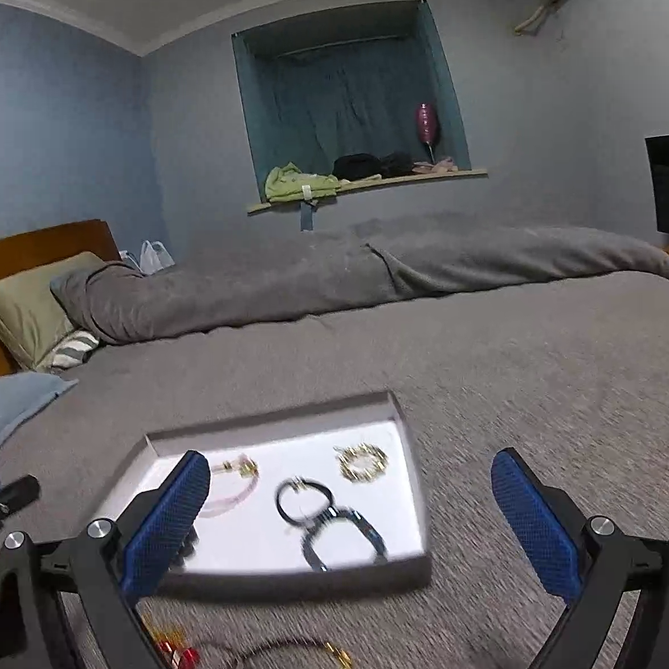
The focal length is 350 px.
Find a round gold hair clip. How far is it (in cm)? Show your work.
Pixel: (349, 456)
Edges: (339, 466), (387, 459)
Apparent size = √((387 − 339)² + (466 − 459)²) = 49 px
True size ≈ 4.2 cm
Distance from the camera = focal length × true size ÷ apparent size = 350 × 4.2 ÷ 49 = 30.0 cm
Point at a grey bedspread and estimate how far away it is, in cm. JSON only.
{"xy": [257, 278], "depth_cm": 85.5}
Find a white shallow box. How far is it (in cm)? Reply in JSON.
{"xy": [248, 556], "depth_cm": 22.2}
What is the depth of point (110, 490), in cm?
27.8
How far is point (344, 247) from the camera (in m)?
0.95
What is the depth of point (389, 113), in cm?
235.4
